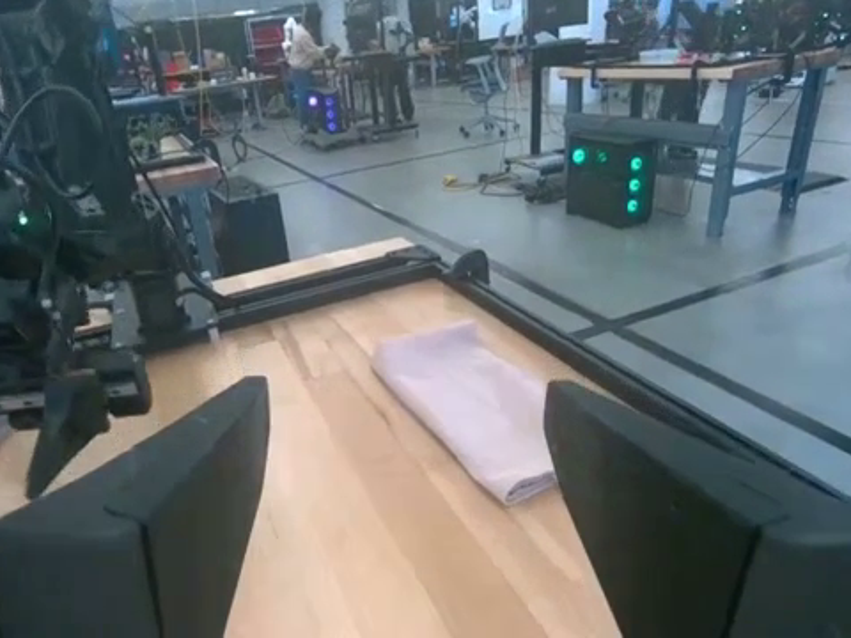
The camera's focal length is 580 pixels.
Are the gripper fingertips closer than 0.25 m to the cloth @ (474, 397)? no
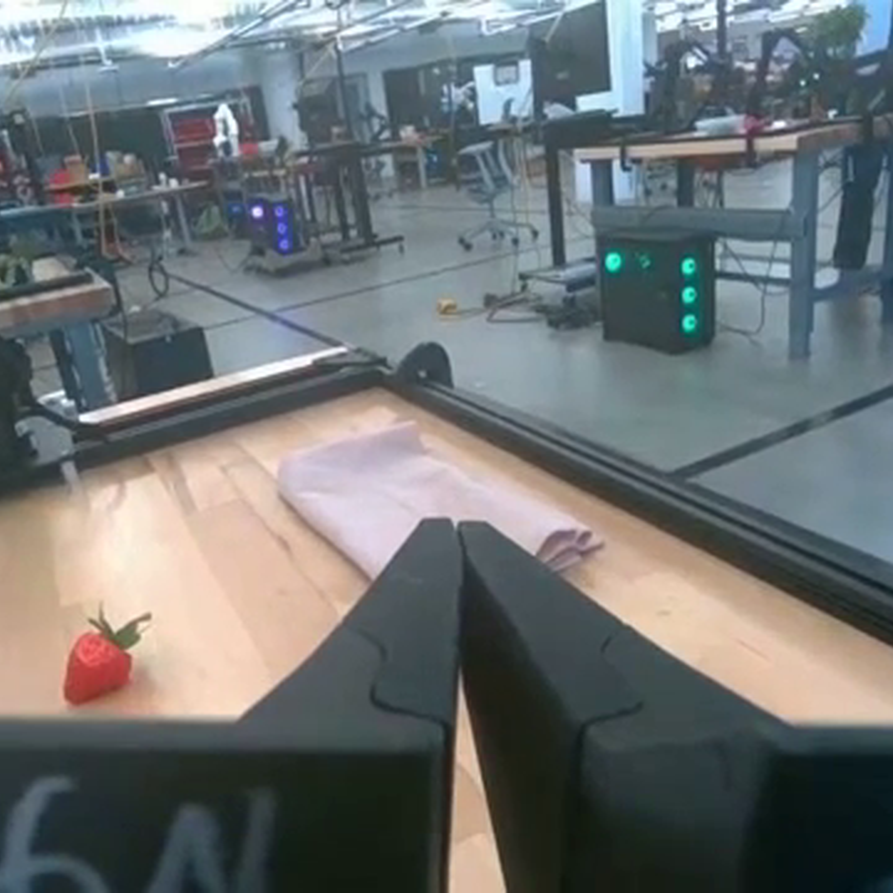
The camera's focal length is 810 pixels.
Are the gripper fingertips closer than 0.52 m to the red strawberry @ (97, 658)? yes
